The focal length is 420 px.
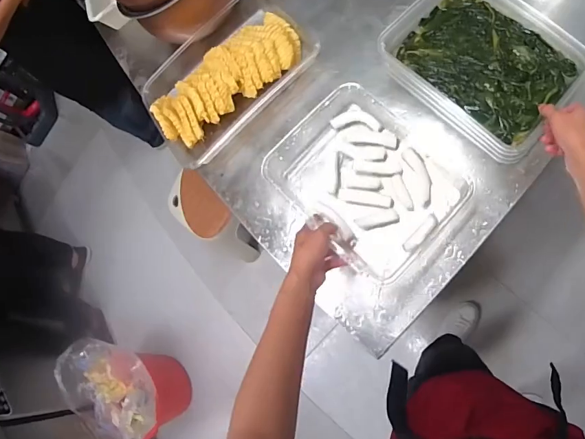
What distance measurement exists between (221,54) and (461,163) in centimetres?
45.2

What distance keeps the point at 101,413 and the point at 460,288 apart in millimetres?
1323

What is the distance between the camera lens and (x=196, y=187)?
4.409 feet

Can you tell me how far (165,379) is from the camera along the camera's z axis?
1.41 m

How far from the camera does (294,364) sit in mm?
432

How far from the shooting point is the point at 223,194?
726 mm

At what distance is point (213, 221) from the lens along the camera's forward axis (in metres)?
1.31

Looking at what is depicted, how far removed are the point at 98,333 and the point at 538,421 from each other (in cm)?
164.8

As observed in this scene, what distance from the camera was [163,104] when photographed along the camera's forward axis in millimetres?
738

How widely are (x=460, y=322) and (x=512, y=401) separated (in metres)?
0.80

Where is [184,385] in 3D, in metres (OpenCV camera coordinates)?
(-0.439, 0.610, 1.470)

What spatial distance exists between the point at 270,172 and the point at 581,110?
0.44 m

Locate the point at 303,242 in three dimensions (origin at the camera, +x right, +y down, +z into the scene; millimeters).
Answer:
(13, 29, 546)

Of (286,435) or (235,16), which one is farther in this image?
(235,16)

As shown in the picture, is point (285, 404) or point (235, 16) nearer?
point (285, 404)

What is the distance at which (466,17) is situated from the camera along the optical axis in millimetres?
544

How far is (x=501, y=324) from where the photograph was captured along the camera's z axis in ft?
3.91

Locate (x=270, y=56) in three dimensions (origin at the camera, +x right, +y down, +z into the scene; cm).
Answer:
(-4.7, -26.9, 67.8)

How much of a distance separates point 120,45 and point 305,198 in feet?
2.13

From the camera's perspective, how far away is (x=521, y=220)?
1105mm
